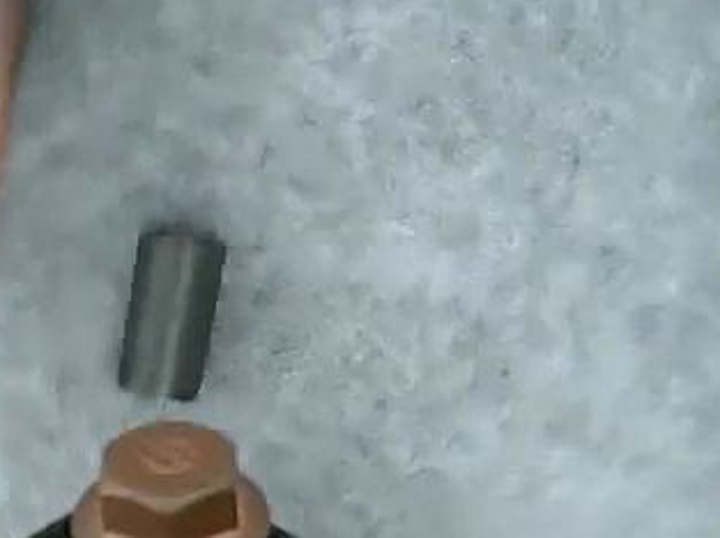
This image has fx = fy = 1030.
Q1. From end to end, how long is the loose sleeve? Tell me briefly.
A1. Maybe 35 mm.

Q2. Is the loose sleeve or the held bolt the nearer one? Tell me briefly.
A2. It looks like the held bolt is nearer.

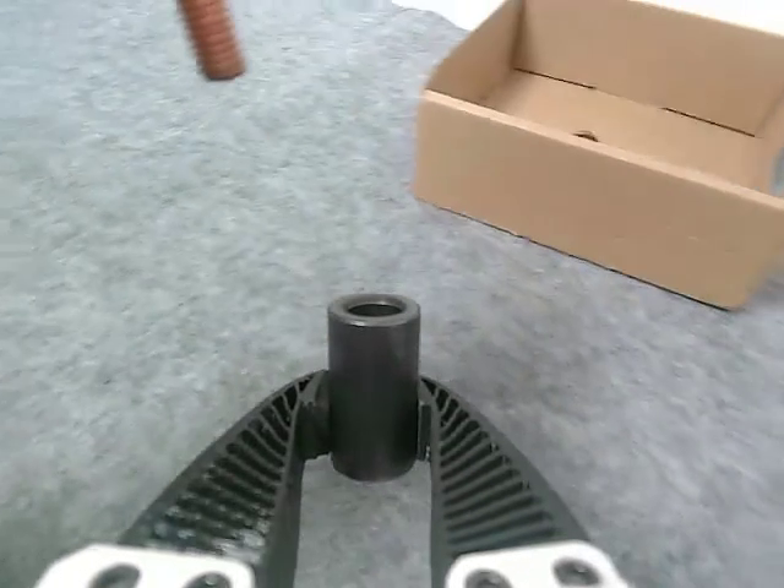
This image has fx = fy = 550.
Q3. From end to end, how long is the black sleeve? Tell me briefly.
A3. Maybe 43 mm.

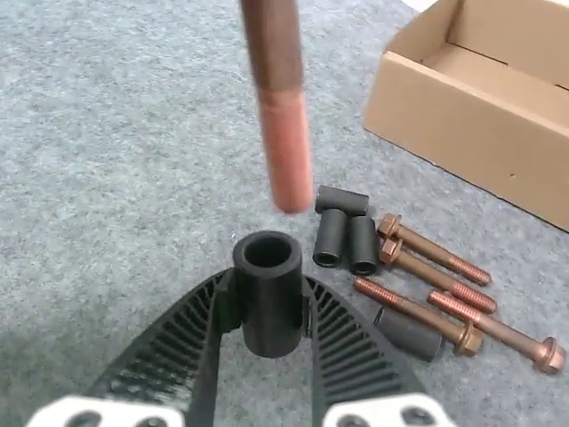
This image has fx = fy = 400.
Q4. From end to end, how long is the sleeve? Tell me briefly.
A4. Maybe 42 mm.

